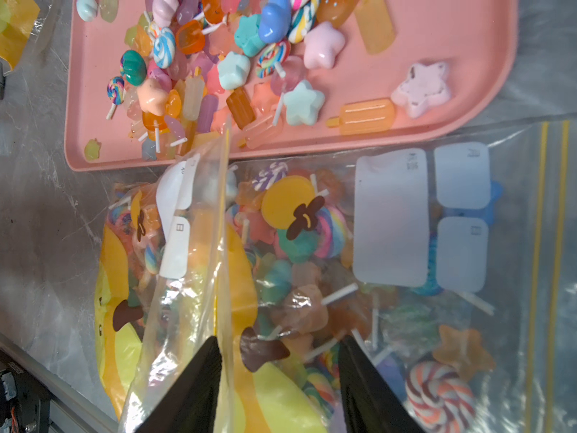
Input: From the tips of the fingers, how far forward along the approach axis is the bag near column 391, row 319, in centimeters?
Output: approx. 2 cm
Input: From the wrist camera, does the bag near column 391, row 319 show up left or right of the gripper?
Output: right
